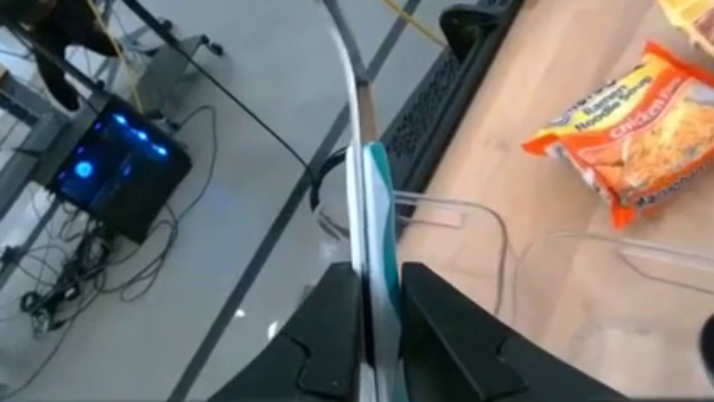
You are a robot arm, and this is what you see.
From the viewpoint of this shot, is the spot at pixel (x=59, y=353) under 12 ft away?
yes
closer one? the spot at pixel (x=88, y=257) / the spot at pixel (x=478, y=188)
the spot at pixel (x=478, y=188)
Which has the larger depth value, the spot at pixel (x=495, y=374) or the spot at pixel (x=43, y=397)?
the spot at pixel (x=43, y=397)
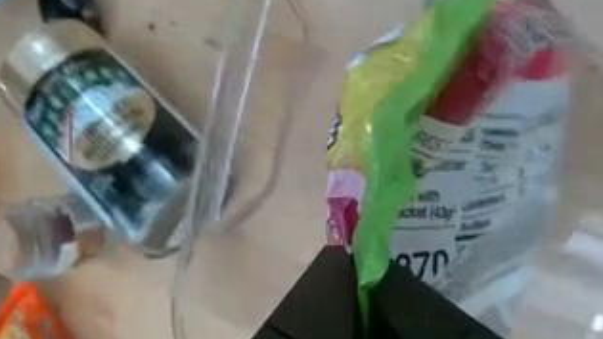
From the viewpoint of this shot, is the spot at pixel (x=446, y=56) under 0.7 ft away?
yes
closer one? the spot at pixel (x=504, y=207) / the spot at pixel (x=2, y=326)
the spot at pixel (x=504, y=207)
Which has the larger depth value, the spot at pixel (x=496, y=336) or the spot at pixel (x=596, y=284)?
the spot at pixel (x=596, y=284)
